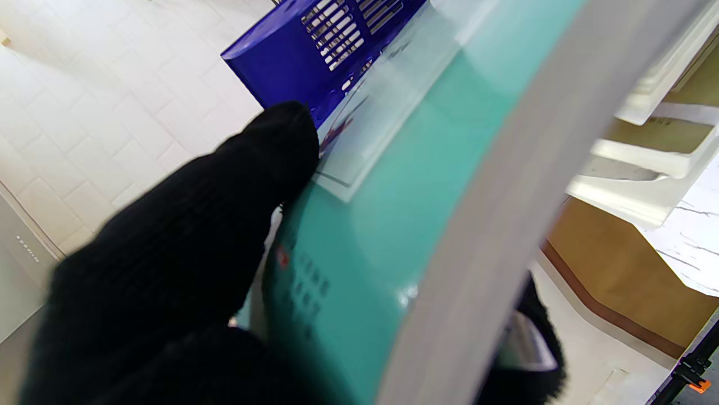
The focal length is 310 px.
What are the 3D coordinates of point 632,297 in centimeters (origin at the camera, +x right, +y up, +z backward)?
(60.2, -17.7, -63.6)

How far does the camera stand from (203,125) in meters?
0.543

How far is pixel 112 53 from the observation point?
21.35 inches

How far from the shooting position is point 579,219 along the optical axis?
0.663 metres

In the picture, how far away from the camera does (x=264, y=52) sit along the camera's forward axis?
26.4 cm

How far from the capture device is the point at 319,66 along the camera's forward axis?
29.1cm

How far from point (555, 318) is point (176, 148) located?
2.725ft

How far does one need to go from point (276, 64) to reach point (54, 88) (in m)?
0.533

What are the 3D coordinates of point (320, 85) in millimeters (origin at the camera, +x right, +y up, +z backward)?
(-26, 124, -300)

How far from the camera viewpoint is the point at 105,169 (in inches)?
20.90

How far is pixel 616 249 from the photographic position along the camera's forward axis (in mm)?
653

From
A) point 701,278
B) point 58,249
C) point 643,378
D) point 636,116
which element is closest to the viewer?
point 636,116

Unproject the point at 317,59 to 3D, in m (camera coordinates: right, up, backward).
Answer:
(-0.028, 0.144, -0.288)

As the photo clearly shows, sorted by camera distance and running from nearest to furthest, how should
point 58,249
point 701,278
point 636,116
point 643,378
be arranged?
point 636,116, point 701,278, point 58,249, point 643,378

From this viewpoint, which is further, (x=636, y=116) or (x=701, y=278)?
(x=701, y=278)

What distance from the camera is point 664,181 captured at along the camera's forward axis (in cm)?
14.5

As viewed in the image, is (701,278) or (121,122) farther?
(121,122)

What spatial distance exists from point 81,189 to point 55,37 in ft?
0.922

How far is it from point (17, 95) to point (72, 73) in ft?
0.338

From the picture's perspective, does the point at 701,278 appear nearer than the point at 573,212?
Yes

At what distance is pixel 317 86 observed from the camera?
299mm

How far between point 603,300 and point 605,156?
2.283 ft

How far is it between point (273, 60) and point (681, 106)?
10.63 inches
